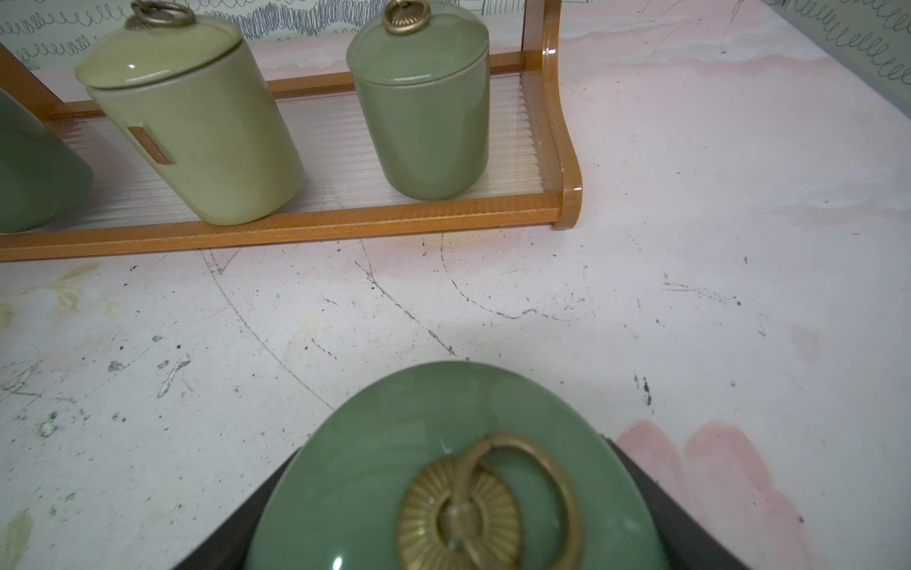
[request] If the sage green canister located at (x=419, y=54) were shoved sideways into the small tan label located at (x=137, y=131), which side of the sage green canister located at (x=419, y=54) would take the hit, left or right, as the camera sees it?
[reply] left
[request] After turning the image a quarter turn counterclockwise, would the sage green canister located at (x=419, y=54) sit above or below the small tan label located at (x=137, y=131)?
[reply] above
